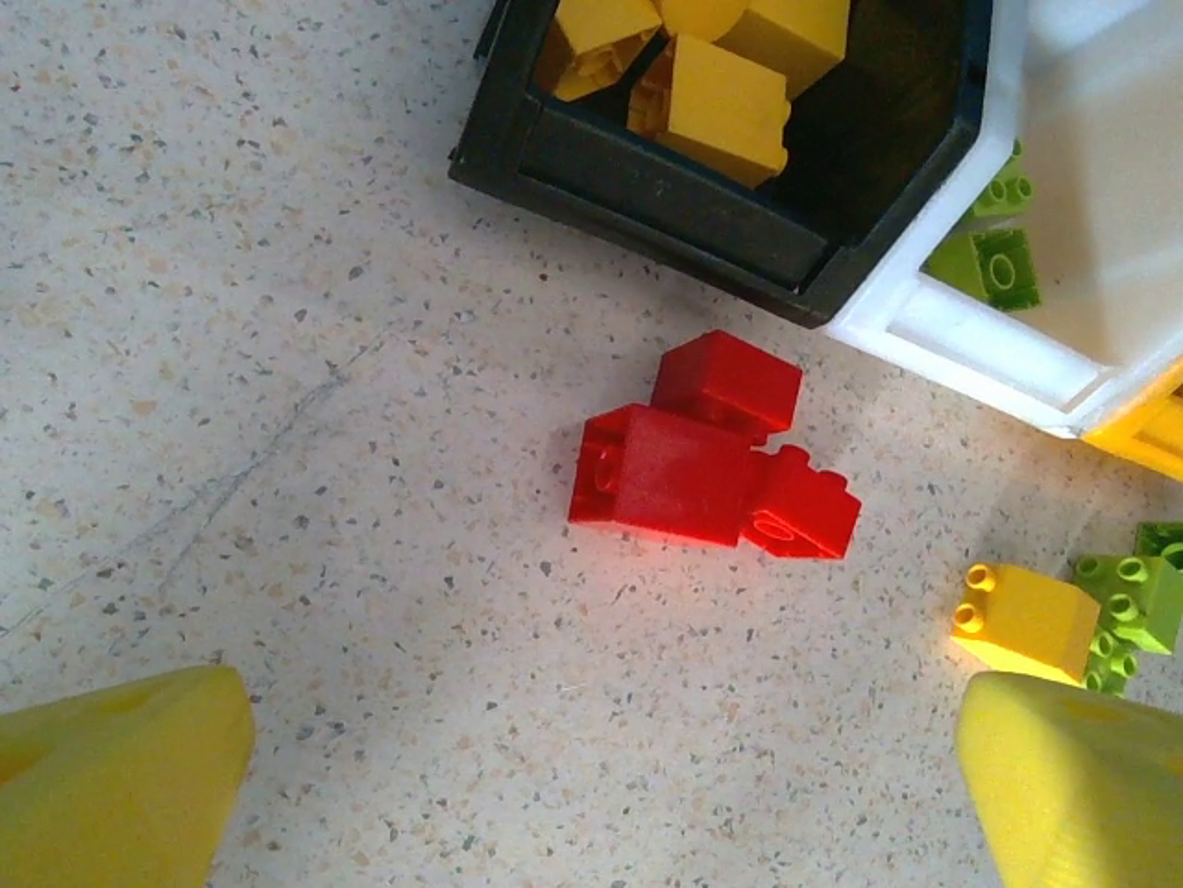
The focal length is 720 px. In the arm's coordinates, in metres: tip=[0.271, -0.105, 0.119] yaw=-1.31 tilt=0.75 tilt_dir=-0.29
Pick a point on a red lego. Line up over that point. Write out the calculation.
Red lego: at (716, 380)
Spot straight below the gripper: (425, 625)
Offset right in the picture ≈ 0.070 m
Offset up in the picture ≈ 0.066 m
Picture right, in the arm's axes = (cos(yaw), sin(yaw)) = (cos(-1.31), sin(-1.31)) = (0.258, -0.966)
Picture up, in the arm's axes = (-sin(yaw), cos(yaw)) = (0.966, 0.258)
Move = offset right · picture right + offset up · picture up = 0.070 · (0.258, -0.966) + 0.066 · (0.966, 0.258) = (0.082, -0.051) m
New position = tip + move = (0.271, -0.105) + (0.082, -0.051) = (0.353, -0.156) m
Distance to move = √(0.082² + (-0.051)²) = 0.097 m
Lined up before the move (within 0.02 m)? 0.097 ≥ 0.02, so no
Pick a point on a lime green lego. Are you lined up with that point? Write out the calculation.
Lime green lego: at (1135, 591)
Spot straight below the gripper: (425, 625)
Offset right in the picture ≈ 0.262 m
Offset up in the picture ≈ 0.006 m
Picture right, in the arm's axes = (cos(yaw), sin(yaw)) = (cos(-1.31), sin(-1.31)) = (0.258, -0.966)
Picture up, in the arm's axes = (-sin(yaw), cos(yaw)) = (0.966, 0.258)
Move = offset right · picture right + offset up · picture up = 0.262 · (0.258, -0.966) + 0.006 · (0.966, 0.258) = (0.073, -0.252) m
New position = tip + move = (0.271, -0.105) + (0.073, -0.252) = (0.344, -0.357) m
Distance to move = √(0.073² + (-0.252)²) = 0.262 m
Lined up (within 0.02 m)? 0.262 ≥ 0.02, so no
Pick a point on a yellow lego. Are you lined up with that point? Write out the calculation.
Yellow lego: at (708, 102)
Spot straight below the gripper: (425, 625)
Offset right in the picture ≈ 0.067 m
Offset up in the picture ≈ 0.147 m
Picture right, in the arm's axes = (cos(yaw), sin(yaw)) = (cos(-1.31), sin(-1.31)) = (0.258, -0.966)
Picture up, in the arm's axes = (-sin(yaw), cos(yaw)) = (0.966, 0.258)
Move = offset right · picture right + offset up · picture up = 0.067 · (0.258, -0.966) + 0.147 · (0.966, 0.258) = (0.159, -0.027) m
New position = tip + move = (0.271, -0.105) + (0.159, -0.027) = (0.430, -0.132) m
Distance to move = √(0.159² + (-0.027)²) = 0.161 m
Lined up (within 0.02 m)? 0.161 ≥ 0.02, so no
